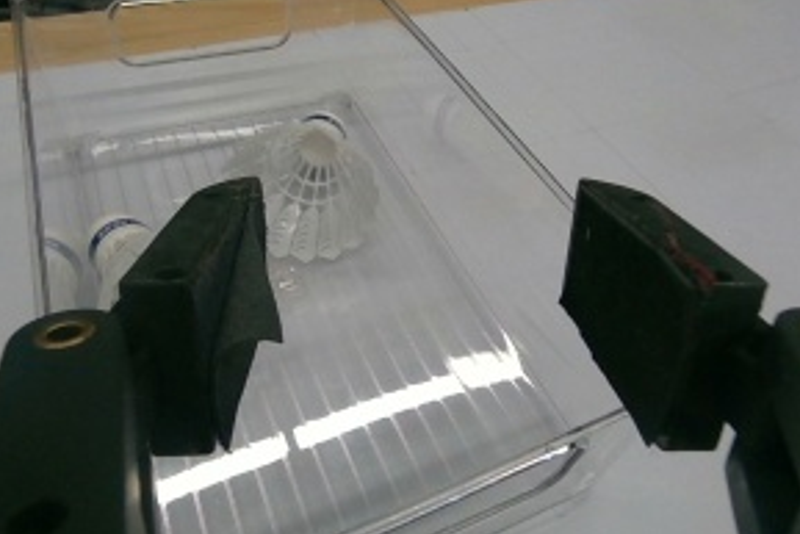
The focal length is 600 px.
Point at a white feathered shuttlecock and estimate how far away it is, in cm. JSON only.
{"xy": [311, 170], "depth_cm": 28.5}
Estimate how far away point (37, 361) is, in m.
0.069
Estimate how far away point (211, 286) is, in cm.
8.3
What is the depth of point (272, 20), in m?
0.406
